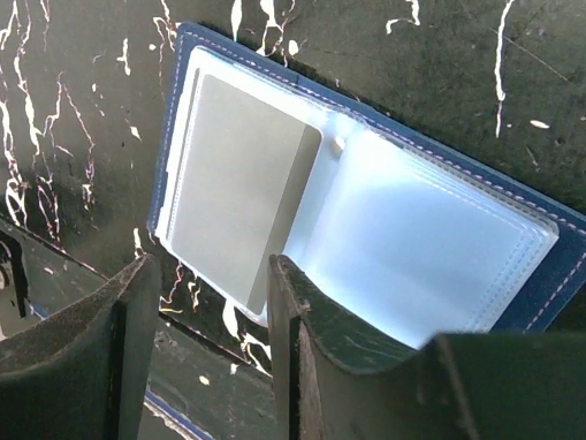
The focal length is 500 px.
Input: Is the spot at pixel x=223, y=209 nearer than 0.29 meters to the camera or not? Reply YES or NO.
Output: YES
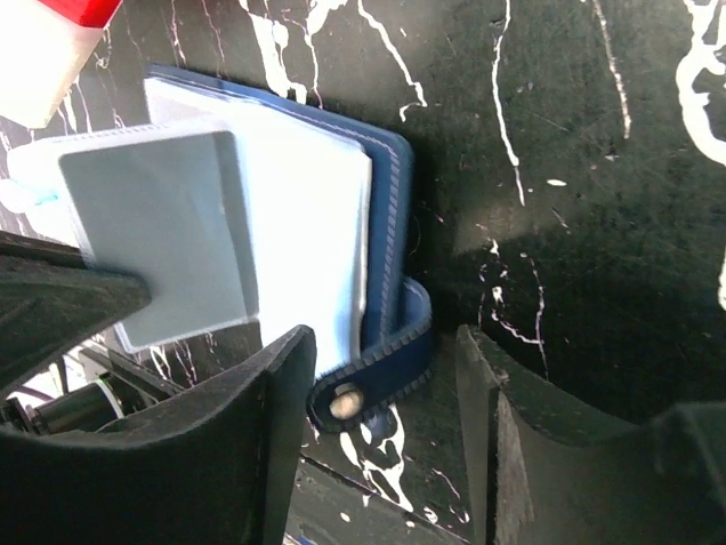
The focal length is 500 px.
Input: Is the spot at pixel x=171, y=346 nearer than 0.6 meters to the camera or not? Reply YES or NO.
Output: YES
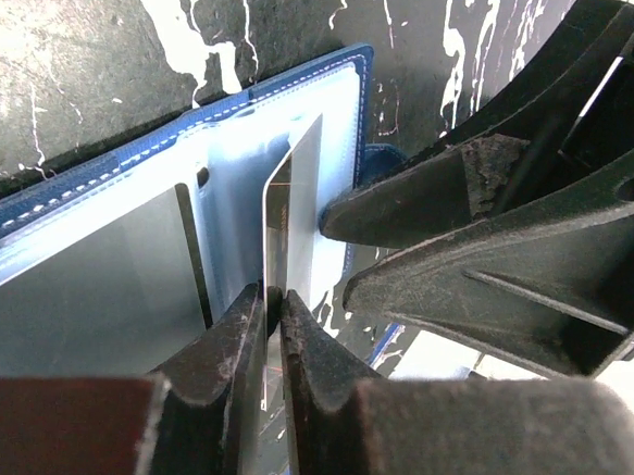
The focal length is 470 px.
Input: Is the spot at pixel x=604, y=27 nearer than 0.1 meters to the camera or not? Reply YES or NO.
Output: NO
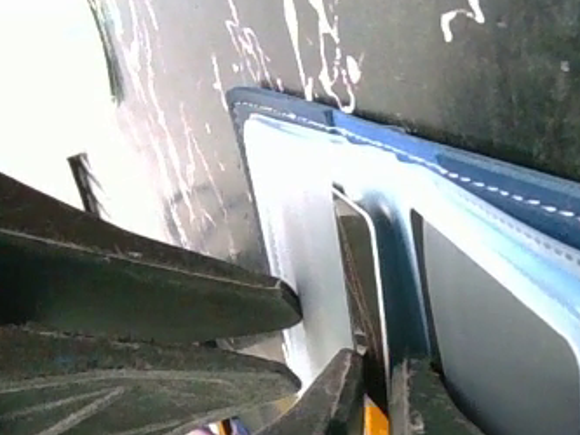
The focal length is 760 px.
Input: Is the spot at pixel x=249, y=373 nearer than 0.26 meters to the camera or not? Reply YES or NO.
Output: YES
